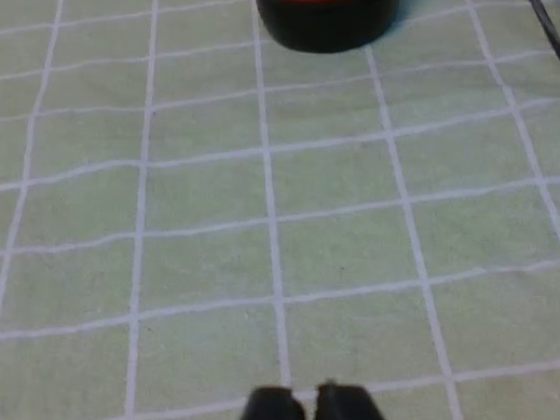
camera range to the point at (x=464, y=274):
31.4 centimetres
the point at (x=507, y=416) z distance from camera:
27.3 centimetres
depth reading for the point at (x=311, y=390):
28.7 centimetres
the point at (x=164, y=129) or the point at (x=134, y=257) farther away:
the point at (x=164, y=129)
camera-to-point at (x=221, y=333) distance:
30.7 centimetres
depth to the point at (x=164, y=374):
29.7 centimetres
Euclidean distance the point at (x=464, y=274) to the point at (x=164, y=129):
14.0 centimetres
